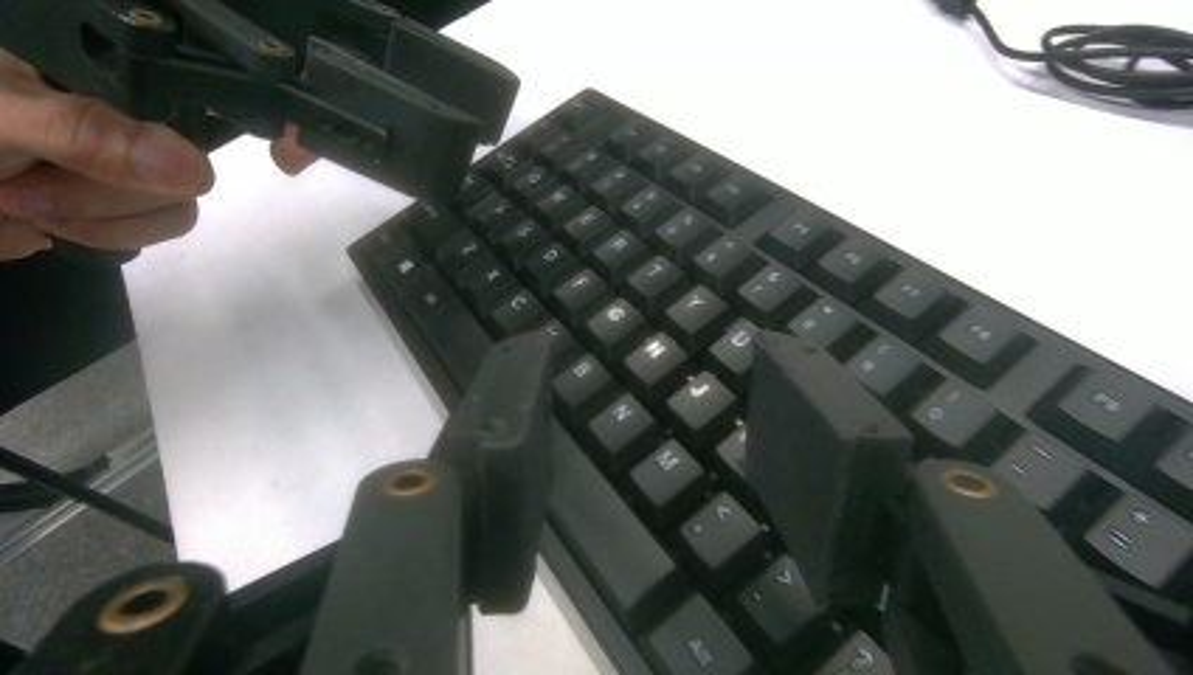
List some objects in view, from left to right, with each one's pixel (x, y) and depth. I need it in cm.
- black computer keyboard: [654, 260]; 19.1 cm
- coiled black cable: [1149, 66]; 21.6 cm

